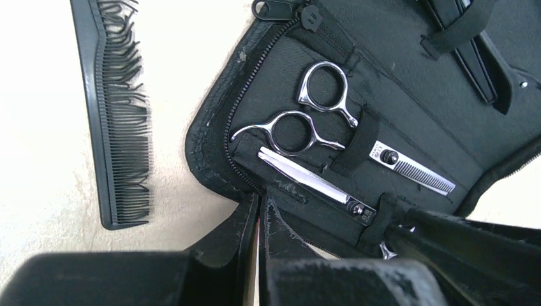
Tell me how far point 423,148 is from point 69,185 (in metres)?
0.197

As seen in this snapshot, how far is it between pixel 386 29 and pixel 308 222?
11.7 centimetres

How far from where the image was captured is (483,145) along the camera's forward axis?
0.197 meters

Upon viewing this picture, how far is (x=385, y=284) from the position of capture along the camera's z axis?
32mm

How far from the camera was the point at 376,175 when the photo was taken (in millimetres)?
173

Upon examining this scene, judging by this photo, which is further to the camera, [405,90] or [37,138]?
[405,90]

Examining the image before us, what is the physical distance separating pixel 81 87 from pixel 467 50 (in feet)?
0.668

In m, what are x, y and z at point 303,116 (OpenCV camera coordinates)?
(0.015, -0.020, 0.144)

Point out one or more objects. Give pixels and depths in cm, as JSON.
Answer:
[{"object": "black comb", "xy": [118, 120], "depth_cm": 12.1}, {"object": "black hair clip", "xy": [475, 57], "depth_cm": 16.4}, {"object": "open black zip case", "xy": [408, 83], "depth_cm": 16.1}]

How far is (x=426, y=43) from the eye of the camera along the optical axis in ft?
0.510

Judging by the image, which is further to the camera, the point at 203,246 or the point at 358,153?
the point at 358,153

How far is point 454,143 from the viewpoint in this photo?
0.614 feet

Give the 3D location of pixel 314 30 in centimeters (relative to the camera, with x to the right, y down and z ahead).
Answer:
(2.0, -6.1, 13.4)

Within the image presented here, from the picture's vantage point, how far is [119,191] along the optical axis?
0.128 m

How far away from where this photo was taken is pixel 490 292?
0.114 meters

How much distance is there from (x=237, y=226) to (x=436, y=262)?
0.361ft

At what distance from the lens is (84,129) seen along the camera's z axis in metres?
0.117

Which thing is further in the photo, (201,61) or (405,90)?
(405,90)
